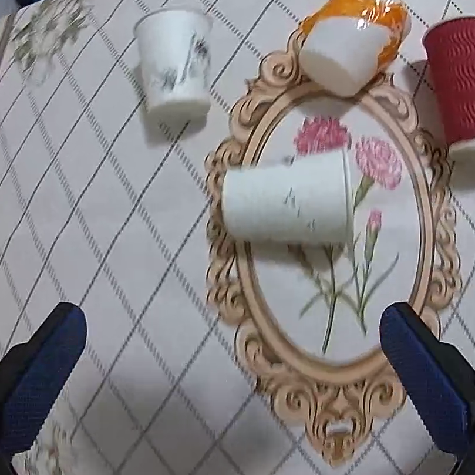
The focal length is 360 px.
If a printer prints this photo starting from its top edge, which of the red ribbed cup @ [471, 91] or the white paper cup @ [285, 200] gets printed first?
the red ribbed cup
Tallying items from right to left across the image, does the orange-wrapped white cup @ [351, 43] get tallied before the white printed cup @ [174, 64]?
yes
Does hugging the left side of the frame give more or less clearance from the red ribbed cup @ [471, 91] than hugging the right side?
more
In image pixels, stepping by dx = x of the white paper cup @ [285, 200] minus x of the white printed cup @ [174, 64] moves you which way, left or right?
right
Which of the orange-wrapped white cup @ [351, 43] or the red ribbed cup @ [471, 91] does not have the other one to its right, from the camera's view?
the red ribbed cup
